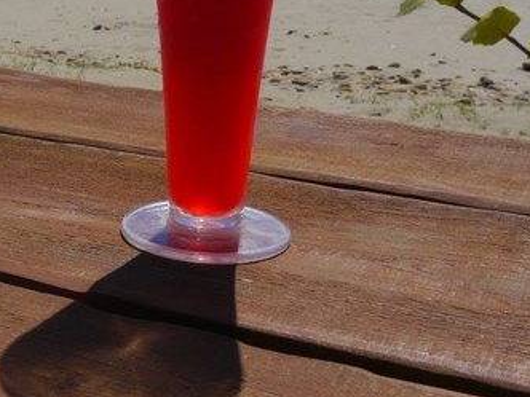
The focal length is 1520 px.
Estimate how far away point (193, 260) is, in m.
0.637
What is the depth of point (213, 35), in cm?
65.0
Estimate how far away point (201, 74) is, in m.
0.655
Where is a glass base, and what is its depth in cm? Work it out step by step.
Pixel: (206, 235)
Edge pixels: (123, 228), (289, 241)
Size in the image = √((289 - 123)² + (241 - 228)²) = 167 px
Actual size ≈ 7.2 cm
Depth = focal length × actual size / size in the image = 1520 × 7.2 / 167 = 65.5 cm
